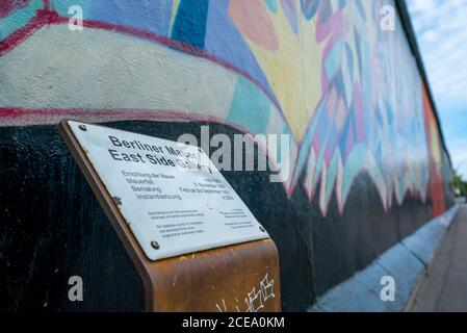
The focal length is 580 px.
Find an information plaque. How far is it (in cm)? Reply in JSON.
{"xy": [166, 191], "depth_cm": 82.3}
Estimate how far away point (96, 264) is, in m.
0.955
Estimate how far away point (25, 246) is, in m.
0.874
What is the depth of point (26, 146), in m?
0.885
